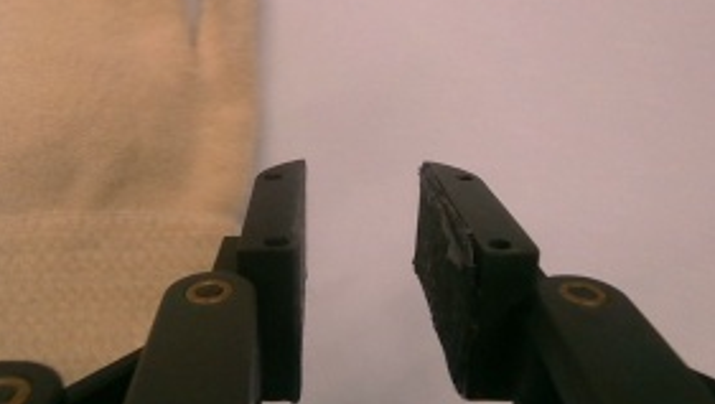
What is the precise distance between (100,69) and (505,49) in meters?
0.145

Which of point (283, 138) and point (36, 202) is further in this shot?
point (283, 138)

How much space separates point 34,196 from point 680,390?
15.1cm

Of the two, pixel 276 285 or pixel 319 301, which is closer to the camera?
pixel 276 285

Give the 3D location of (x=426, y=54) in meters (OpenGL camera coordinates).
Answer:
(0.025, 0.055, -0.210)

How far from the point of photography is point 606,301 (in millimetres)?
79

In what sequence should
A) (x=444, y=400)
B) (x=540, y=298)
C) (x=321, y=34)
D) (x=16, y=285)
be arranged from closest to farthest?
(x=540, y=298)
(x=16, y=285)
(x=444, y=400)
(x=321, y=34)

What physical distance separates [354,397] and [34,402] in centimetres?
12.1

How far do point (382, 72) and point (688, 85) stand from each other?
12.3 centimetres

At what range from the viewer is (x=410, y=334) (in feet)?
0.577

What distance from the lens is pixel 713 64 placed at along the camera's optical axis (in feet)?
0.755

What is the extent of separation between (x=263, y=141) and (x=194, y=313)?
0.122 meters

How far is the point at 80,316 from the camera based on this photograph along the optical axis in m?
0.143

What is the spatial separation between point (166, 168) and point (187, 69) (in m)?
0.036

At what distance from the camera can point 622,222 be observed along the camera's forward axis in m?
0.202

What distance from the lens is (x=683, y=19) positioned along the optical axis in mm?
235

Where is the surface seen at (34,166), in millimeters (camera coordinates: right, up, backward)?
(-88, 10, -145)

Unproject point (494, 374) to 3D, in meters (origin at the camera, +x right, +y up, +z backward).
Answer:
(0.021, -0.027, -0.087)

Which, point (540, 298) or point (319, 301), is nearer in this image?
point (540, 298)

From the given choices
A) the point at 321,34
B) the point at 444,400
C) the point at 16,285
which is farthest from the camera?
the point at 321,34

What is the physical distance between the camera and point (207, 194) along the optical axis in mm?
166

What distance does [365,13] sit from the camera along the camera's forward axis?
8.32 inches

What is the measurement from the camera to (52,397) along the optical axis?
0.190ft
